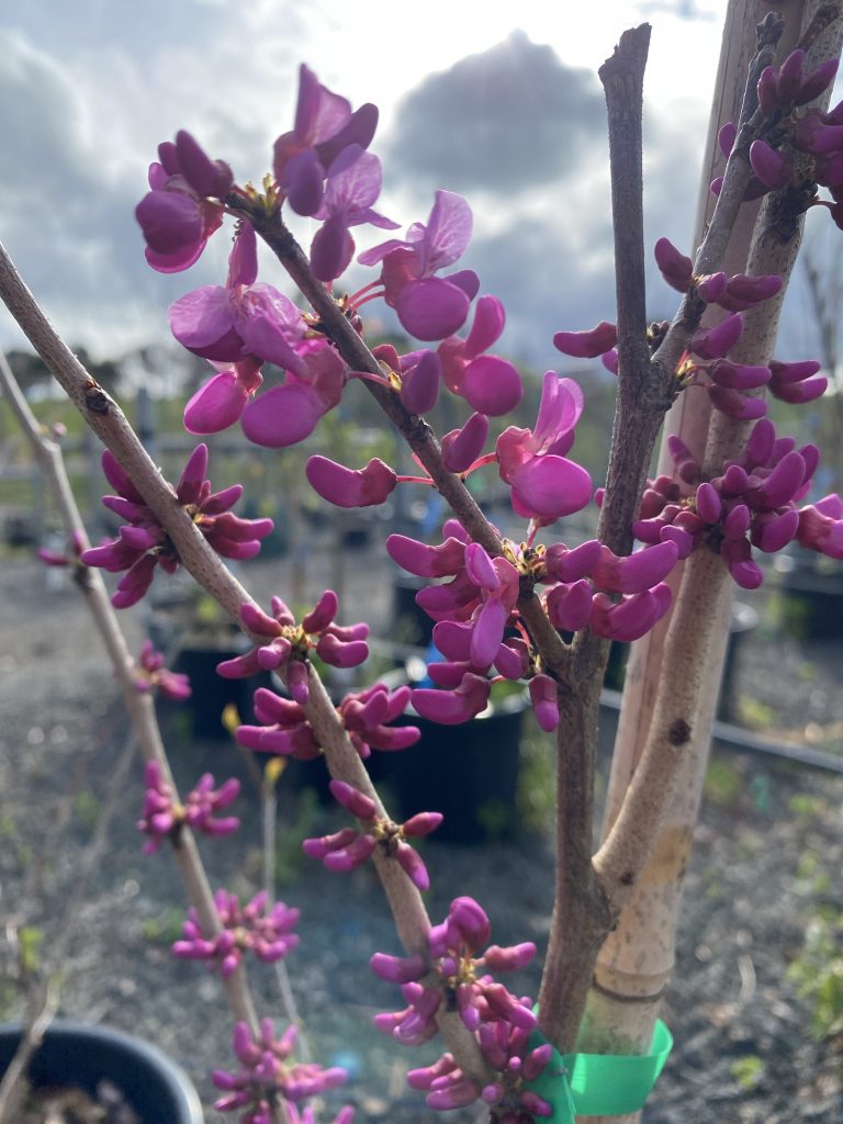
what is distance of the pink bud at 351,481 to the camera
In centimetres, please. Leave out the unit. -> 18
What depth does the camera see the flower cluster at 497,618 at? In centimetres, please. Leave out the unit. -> 17
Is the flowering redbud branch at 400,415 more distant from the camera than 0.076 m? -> Yes.
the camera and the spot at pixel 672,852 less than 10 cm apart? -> No.
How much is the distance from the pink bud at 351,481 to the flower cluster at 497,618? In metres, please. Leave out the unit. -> 0.03
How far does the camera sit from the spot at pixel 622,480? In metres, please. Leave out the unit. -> 0.19
